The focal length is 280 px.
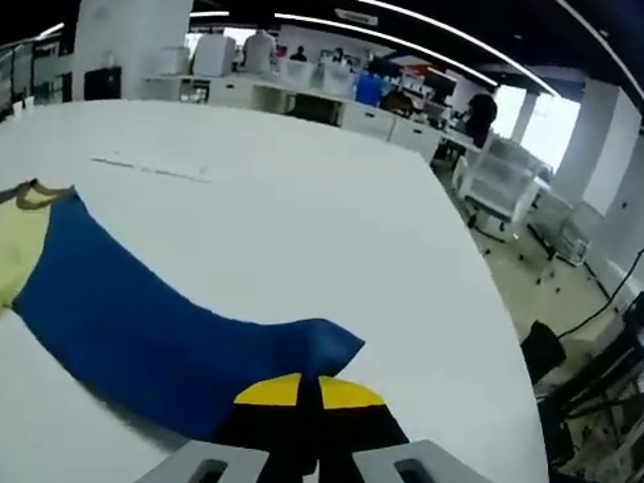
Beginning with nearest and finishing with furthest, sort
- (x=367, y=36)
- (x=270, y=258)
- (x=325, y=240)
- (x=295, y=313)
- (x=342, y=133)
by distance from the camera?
(x=295, y=313) < (x=270, y=258) < (x=325, y=240) < (x=342, y=133) < (x=367, y=36)

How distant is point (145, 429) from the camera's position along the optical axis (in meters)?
0.119

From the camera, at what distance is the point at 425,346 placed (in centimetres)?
23.5

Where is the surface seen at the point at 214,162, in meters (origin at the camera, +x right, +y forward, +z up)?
(-0.190, 0.460, 0.143)

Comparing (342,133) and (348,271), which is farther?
(342,133)

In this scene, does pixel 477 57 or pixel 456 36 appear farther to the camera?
pixel 477 57

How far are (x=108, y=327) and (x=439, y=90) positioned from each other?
5249 millimetres

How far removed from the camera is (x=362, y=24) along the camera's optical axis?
4959mm

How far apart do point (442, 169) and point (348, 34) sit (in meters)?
4.804

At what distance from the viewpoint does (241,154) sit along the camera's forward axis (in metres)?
0.515

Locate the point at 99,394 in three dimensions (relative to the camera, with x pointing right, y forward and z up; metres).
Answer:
(-0.153, 0.123, -0.103)

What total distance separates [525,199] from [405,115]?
116.9 centimetres

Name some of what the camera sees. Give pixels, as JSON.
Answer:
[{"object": "white pillar", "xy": [138, 5]}]

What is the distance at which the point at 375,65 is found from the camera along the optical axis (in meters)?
5.034

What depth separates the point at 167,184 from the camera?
1.197 ft

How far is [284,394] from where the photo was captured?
0.087 m

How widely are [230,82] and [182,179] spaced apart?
2.094m

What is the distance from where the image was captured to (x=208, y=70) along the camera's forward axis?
6.448 ft
